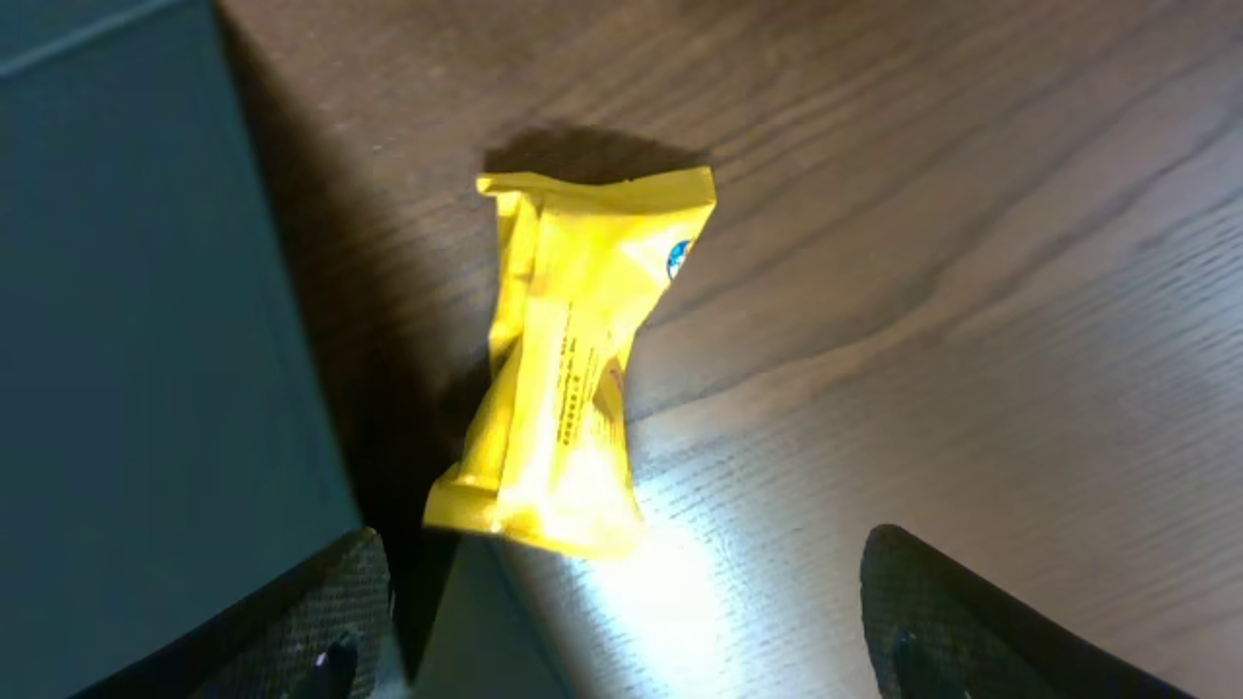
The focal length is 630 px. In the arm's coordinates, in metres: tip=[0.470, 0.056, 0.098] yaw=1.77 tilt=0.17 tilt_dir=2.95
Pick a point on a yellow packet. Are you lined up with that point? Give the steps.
Yellow packet: at (597, 241)
Spot straight below the gripper: (598, 399)
Error right in the image ≈ 0.000 m
Error up in the image ≈ 0.042 m
Image right, in the arm's axes = (cos(yaw), sin(yaw)) = (cos(1.77), sin(1.77)) = (-0.198, 0.980)
Image up, in the arm's axes = (-sin(yaw), cos(yaw)) = (-0.980, -0.198)
Move = error right · image right + error up · image up = 0.000 · (-0.198, 0.980) + 0.042 · (-0.980, -0.198) = (-0.041, -0.008) m
New position = tip + move = (0.470, 0.056) + (-0.041, -0.008) = (0.429, 0.048) m
Distance to move = √((-0.041)² + (-0.008)²) = 0.042 m
Lined up (within 0.02 m)? 0.042 ≥ 0.02, so no
